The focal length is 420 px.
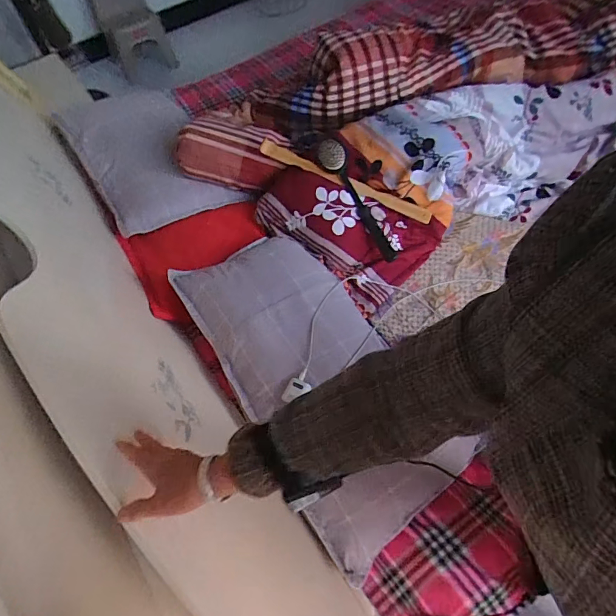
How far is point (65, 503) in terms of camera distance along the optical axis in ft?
1.68

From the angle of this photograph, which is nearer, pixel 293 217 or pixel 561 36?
pixel 293 217

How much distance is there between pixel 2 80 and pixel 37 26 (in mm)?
898

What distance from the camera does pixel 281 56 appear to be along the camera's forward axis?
1626 millimetres

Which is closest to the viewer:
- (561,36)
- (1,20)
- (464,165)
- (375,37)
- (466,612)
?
(466,612)

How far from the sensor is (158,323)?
0.90 m

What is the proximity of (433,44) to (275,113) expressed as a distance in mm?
537

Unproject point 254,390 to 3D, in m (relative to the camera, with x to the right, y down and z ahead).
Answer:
(-0.107, 0.165, 0.845)

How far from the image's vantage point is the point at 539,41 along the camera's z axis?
1.31m

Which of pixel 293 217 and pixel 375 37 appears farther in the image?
pixel 375 37

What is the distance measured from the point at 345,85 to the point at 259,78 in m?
0.73

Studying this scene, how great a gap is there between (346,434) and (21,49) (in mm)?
2774

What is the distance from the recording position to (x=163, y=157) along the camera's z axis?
1119mm

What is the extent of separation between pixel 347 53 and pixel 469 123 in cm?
38.0

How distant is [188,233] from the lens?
1082 millimetres

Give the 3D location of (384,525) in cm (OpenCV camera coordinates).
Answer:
(13.1, 37.4, 72.7)

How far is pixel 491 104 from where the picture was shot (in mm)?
1204

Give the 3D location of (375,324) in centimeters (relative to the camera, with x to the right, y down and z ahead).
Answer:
(16.3, 4.1, 102.6)

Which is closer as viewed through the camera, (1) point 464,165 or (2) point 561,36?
(1) point 464,165

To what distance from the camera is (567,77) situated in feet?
4.13

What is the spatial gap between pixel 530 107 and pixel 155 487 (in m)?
1.35

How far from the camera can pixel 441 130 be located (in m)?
0.99

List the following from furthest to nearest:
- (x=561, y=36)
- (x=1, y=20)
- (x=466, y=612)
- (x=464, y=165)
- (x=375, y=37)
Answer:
(x=1, y=20) > (x=561, y=36) > (x=375, y=37) > (x=464, y=165) > (x=466, y=612)
